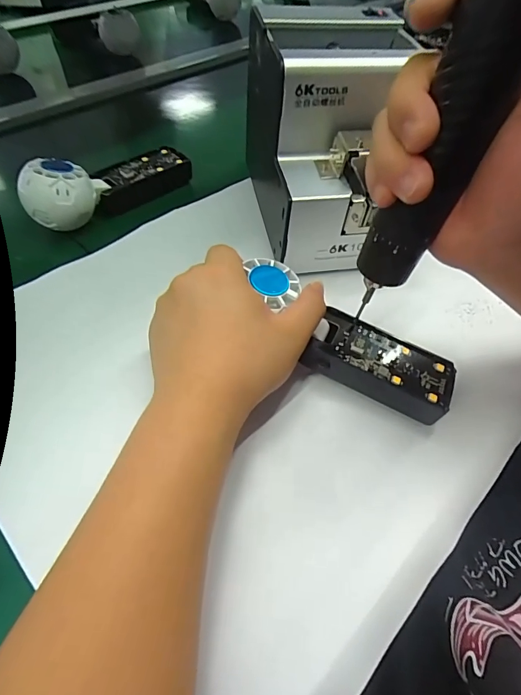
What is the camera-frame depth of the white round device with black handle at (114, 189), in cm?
40.6
